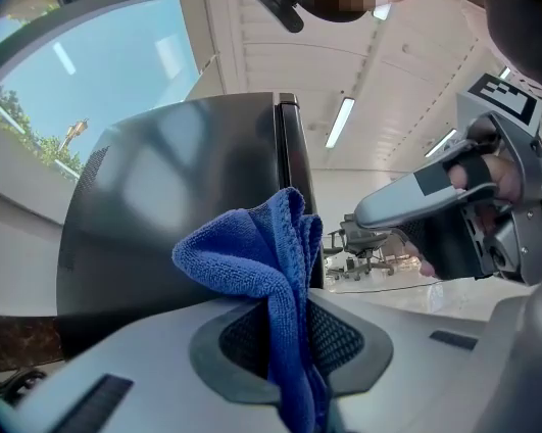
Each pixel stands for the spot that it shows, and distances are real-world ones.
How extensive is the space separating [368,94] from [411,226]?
351.2 centimetres

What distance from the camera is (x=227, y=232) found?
0.10 meters

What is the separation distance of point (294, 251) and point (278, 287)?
2.5 centimetres

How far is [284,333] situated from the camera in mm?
79

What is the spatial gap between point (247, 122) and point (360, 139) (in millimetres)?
4265

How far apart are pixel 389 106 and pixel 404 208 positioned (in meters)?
3.98

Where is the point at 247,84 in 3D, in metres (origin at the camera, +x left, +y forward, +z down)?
(0.425, 2.046, -2.130)

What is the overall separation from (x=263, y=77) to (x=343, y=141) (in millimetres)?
2430

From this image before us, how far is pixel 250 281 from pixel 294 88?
10.018 ft

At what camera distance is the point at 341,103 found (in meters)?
2.37

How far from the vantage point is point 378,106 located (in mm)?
2342

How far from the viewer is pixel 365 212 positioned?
4.34 inches

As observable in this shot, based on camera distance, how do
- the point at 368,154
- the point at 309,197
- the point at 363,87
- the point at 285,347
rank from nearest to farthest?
the point at 285,347
the point at 309,197
the point at 363,87
the point at 368,154

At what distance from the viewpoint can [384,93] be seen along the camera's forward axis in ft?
6.64

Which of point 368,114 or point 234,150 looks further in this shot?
point 368,114

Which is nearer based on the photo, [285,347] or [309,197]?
[285,347]

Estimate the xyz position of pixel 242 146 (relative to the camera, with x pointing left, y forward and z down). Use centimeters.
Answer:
(3.5, 17.3, -8.2)

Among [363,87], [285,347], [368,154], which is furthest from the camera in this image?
[368,154]

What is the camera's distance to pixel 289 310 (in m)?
0.08

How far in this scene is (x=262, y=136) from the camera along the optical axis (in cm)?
17.5

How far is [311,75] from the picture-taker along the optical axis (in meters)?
1.90

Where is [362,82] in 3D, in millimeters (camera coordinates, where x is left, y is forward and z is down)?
(-1554, 1903, -2378)

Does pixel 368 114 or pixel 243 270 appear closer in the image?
pixel 243 270
